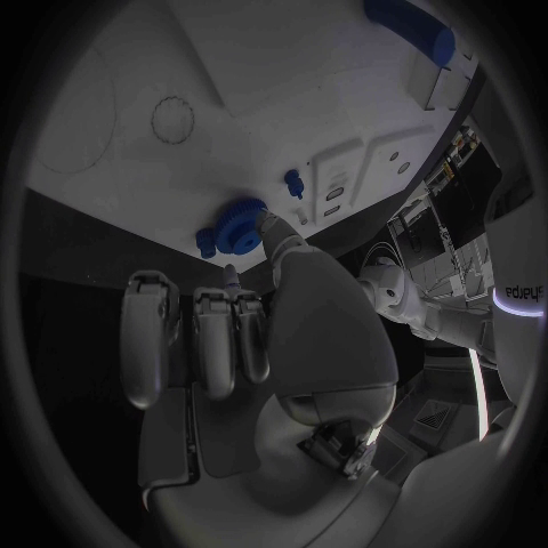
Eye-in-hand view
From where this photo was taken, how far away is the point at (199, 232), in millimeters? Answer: The camera is 143 mm from the point at (199, 232).
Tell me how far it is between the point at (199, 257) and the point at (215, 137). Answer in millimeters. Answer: Approximately 136 mm.
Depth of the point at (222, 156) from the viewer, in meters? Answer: About 0.089 m.
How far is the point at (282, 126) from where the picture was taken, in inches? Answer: About 3.3 in from the camera.
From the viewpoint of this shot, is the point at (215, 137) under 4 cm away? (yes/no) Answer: No.
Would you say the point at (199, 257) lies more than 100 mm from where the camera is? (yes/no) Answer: Yes.
